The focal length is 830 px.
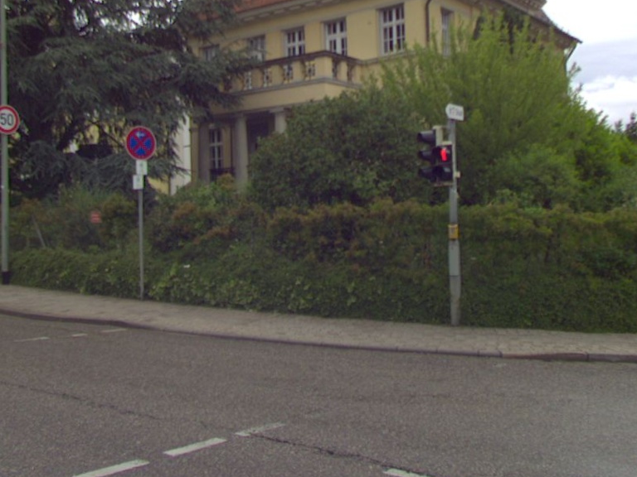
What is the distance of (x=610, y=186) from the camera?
829 inches

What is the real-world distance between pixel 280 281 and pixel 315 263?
2.05 feet

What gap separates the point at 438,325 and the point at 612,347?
8.40 ft

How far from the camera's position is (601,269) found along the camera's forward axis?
41.2 ft

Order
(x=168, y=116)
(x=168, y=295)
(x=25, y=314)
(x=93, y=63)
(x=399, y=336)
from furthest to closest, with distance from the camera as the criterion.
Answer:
(x=168, y=116) > (x=93, y=63) > (x=168, y=295) > (x=25, y=314) > (x=399, y=336)

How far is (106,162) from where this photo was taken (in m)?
25.2

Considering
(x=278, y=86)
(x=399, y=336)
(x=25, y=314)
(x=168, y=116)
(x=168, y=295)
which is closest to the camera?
(x=399, y=336)

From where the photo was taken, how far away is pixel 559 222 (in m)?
12.5

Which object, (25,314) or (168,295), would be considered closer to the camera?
(25,314)

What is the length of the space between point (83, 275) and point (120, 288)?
3.30ft

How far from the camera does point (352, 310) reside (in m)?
13.0

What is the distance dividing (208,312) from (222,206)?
292cm

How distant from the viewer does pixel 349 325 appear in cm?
1252

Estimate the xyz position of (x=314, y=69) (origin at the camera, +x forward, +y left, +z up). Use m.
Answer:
(29.18, 0.14, 5.86)

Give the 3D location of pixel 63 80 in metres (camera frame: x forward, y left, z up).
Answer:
(20.70, 6.55, 3.93)

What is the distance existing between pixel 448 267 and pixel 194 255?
4712 millimetres

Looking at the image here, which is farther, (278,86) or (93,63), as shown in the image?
(278,86)

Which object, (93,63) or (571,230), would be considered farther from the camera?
(93,63)

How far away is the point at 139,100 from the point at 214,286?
36.3 feet

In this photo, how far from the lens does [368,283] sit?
1297 cm

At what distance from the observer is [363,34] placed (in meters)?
28.0

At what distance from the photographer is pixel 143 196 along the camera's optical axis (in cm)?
2326

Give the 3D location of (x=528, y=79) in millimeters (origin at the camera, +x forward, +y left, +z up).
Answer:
(16747, -4179, 3105)
